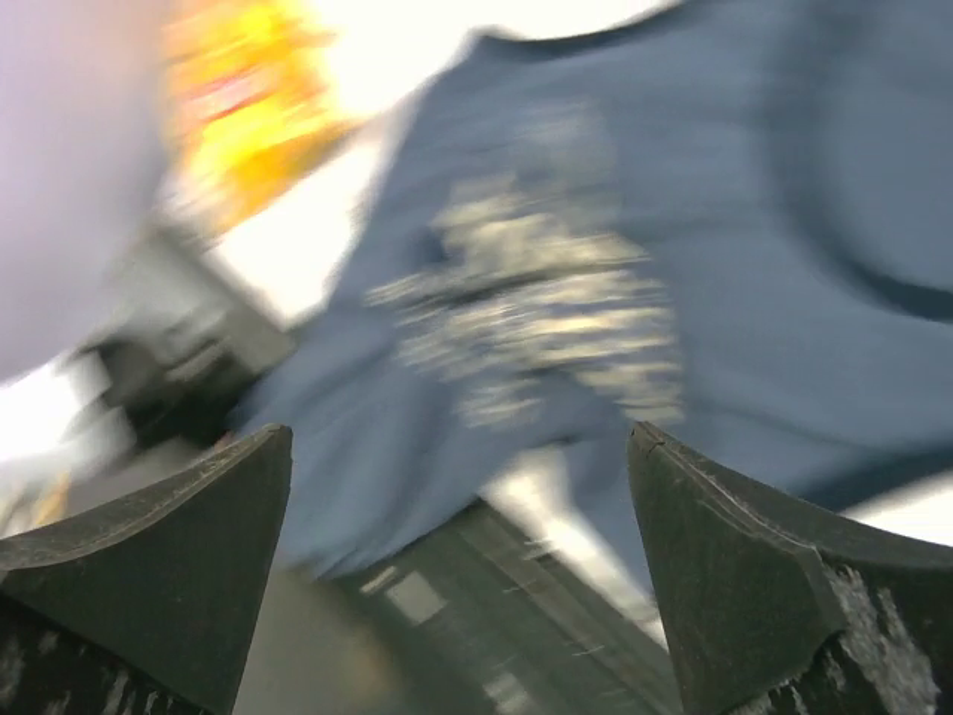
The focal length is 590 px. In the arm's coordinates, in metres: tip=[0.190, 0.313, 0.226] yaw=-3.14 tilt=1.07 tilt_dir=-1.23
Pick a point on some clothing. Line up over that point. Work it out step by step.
Clothing: at (614, 152)
Spot straight below the gripper: (663, 426)
Offset right in the picture ~ -0.020 m
Offset up in the picture ~ 0.163 m
Picture right, in the arm's axes = (cos(yaw), sin(yaw)) = (cos(-3.14), sin(-3.14)) = (-1.000, -0.002)
Picture up, in the arm's axes = (-sin(yaw), cos(yaw)) = (0.002, -1.000)
Move = offset right * picture right + offset up * picture up = -0.020 * (-1.000, -0.002) + 0.163 * (0.002, -1.000) = (0.020, -0.163) m
Target = tip + move = (0.190, 0.313) + (0.020, -0.163) = (0.210, 0.150) m
Distance to move = sqrt(0.020**2 + (-0.163)**2) = 0.164 m
Lined up before moving (within 0.02 m)? 0.164 >= 0.02, so no
